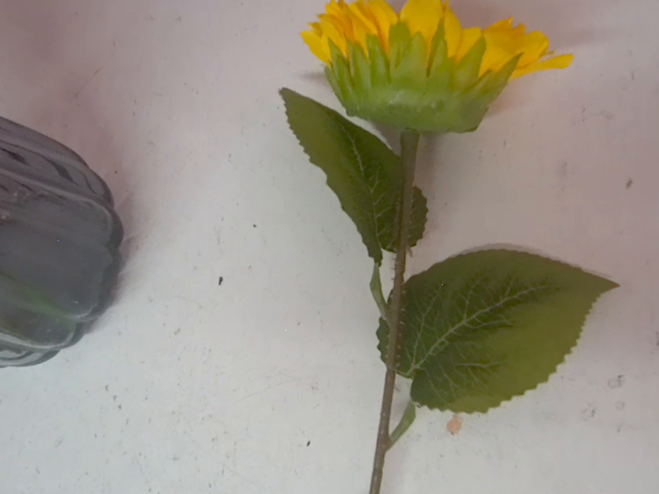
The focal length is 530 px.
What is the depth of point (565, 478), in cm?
20.5
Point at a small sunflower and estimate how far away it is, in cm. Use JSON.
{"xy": [419, 71], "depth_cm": 18.5}
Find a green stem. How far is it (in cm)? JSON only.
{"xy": [409, 136], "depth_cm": 22.1}
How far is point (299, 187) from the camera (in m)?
0.252
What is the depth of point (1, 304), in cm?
21.1
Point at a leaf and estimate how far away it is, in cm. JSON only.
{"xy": [493, 307], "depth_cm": 20.8}
